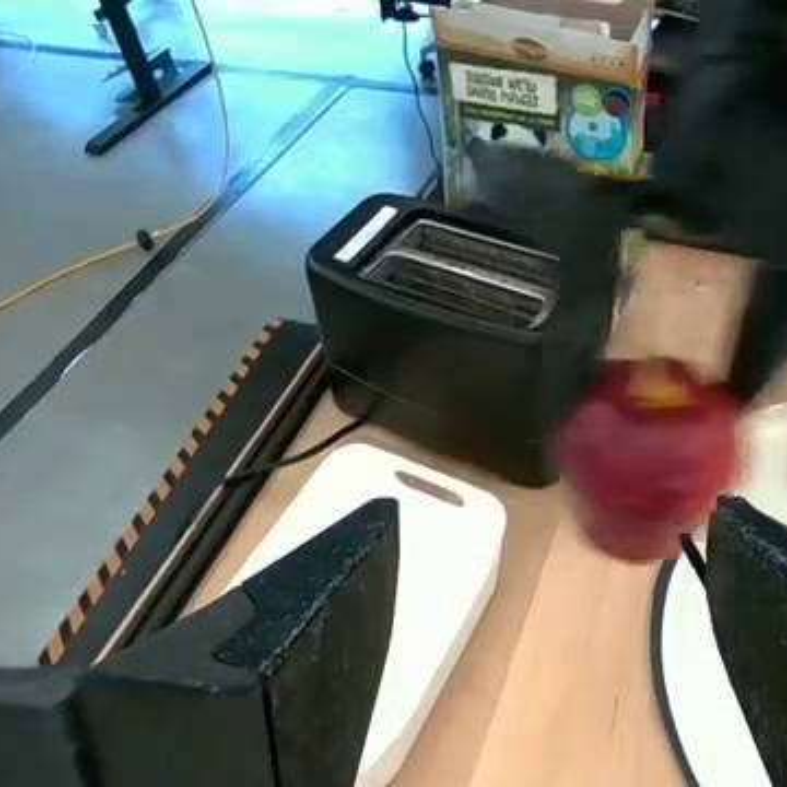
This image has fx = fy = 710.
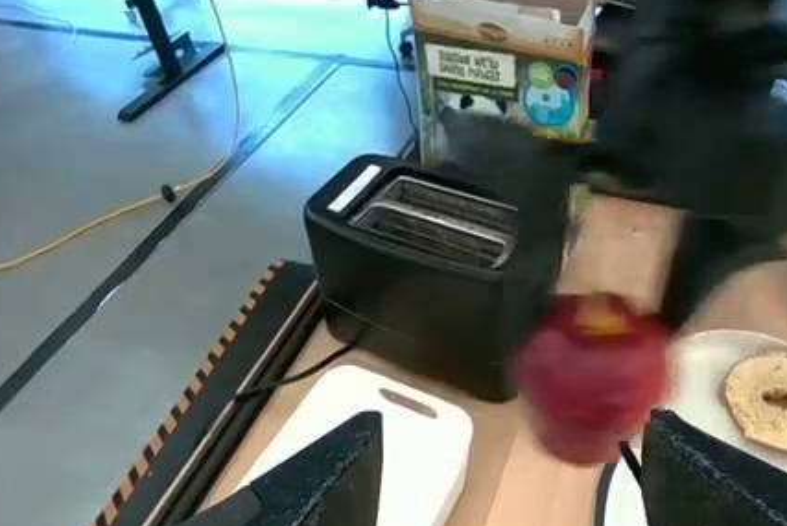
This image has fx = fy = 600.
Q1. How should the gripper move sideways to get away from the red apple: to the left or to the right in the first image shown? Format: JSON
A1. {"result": "left"}

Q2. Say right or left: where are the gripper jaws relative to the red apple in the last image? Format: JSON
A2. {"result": "left"}

